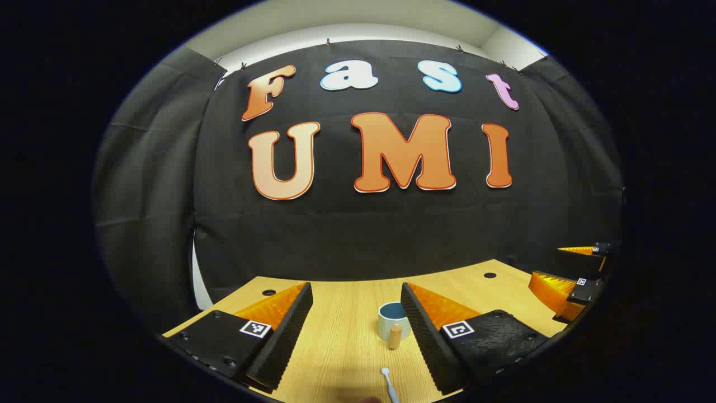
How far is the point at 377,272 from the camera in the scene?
0.68m

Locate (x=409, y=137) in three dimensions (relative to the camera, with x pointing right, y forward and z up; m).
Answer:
(0.198, 0.612, 0.293)

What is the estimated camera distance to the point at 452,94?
599 mm

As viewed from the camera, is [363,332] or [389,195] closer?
[363,332]

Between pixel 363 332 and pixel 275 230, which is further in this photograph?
pixel 275 230

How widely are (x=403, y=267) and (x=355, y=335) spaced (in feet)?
1.26

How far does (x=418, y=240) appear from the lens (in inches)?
26.25

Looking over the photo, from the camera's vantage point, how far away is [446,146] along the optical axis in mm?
613

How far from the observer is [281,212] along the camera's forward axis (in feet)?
2.15

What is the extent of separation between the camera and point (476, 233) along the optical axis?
2.138ft

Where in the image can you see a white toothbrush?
(387, 384)

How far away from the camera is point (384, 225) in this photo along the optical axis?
66.2cm

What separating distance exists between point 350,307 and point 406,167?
58.7cm

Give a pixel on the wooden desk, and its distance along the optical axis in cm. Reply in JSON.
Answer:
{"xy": [341, 341], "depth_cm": 33.7}

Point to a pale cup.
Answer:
(393, 321)

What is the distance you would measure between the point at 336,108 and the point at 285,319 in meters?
0.75

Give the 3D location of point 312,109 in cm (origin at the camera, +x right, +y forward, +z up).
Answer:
(-18.4, 61.9, 44.8)

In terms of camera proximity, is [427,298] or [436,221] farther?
[436,221]

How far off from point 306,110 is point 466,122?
69.9 centimetres

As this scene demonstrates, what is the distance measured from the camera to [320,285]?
0.66m
